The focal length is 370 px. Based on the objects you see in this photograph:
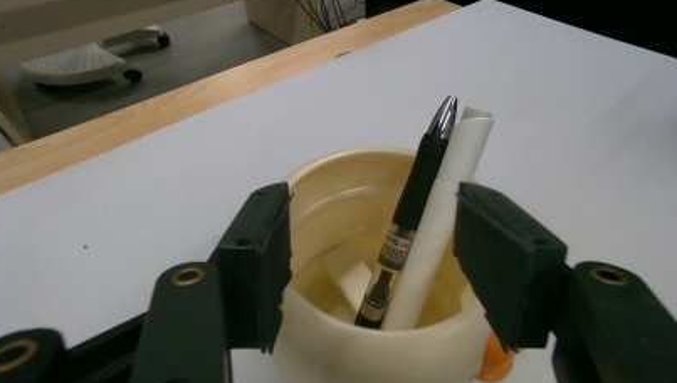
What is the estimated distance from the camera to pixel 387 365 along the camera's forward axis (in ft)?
0.33

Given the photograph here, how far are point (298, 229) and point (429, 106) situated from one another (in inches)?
9.22

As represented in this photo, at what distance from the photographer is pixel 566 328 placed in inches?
2.58

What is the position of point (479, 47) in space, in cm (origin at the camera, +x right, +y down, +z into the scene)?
(16.7, -17.0, 43.1)

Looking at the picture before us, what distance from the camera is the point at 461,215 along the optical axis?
93 mm

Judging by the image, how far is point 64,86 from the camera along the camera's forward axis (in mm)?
1577

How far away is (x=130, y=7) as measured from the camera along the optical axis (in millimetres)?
1149

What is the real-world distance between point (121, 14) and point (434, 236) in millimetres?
1386

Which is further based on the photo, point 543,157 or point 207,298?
point 543,157

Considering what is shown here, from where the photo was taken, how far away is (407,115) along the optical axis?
34.1cm

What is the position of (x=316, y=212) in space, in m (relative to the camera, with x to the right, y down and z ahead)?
(-0.010, 0.010, 0.167)

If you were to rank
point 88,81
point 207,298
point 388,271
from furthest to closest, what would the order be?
point 88,81 → point 388,271 → point 207,298

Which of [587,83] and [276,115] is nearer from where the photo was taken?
[276,115]

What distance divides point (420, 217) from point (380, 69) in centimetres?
29.1

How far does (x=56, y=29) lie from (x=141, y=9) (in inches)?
9.92

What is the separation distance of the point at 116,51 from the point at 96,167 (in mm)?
1888

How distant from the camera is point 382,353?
4.00 inches

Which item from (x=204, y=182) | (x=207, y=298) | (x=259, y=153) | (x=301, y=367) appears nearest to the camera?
(x=207, y=298)

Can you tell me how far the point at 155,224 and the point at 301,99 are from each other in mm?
179

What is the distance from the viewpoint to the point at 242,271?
0.07m

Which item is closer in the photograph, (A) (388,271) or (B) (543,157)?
(A) (388,271)

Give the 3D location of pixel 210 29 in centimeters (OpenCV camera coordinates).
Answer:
(-69.3, -88.0, 195.9)

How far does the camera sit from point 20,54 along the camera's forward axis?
1.06 meters
